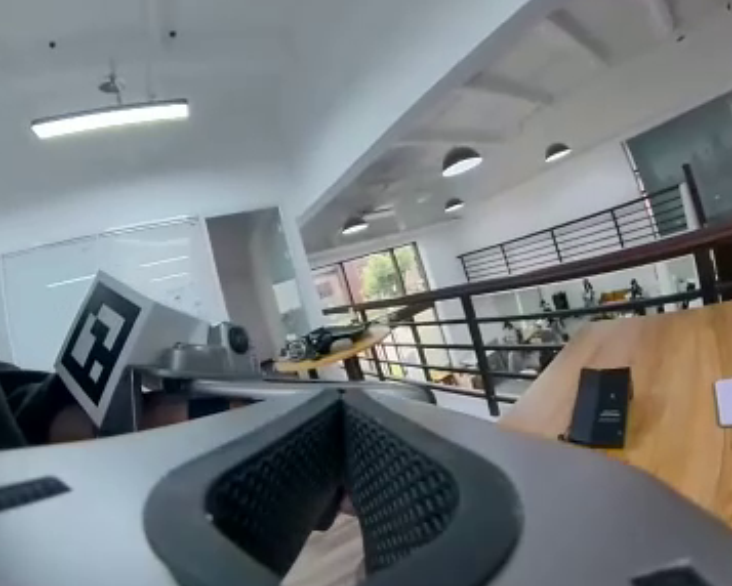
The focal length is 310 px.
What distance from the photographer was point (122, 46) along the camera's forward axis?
5.648 feet

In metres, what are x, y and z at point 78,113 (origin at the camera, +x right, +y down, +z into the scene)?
(-2.050, -1.207, 1.456)

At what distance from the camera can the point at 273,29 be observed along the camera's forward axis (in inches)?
87.22

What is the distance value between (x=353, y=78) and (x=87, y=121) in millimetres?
2095

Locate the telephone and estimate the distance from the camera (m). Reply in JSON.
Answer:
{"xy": [601, 406], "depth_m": 0.592}

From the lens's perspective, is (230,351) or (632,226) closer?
(230,351)

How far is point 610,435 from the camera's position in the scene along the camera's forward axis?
52.7 cm

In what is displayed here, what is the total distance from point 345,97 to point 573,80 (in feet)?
17.23

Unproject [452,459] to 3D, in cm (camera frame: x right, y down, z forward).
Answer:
(2.1, 4.2, 7.3)

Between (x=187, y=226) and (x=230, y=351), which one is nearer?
(x=230, y=351)

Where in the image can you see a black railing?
[653,248]

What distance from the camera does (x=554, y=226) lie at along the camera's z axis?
6254 mm

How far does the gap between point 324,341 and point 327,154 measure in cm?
174.3

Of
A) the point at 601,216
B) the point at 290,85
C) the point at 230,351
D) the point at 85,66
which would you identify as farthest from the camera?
the point at 601,216

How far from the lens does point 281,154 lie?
11.668ft

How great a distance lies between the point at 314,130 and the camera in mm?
2840

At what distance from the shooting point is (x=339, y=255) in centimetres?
708.9

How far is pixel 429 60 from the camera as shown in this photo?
1.51 m

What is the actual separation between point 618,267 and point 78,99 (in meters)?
4.45
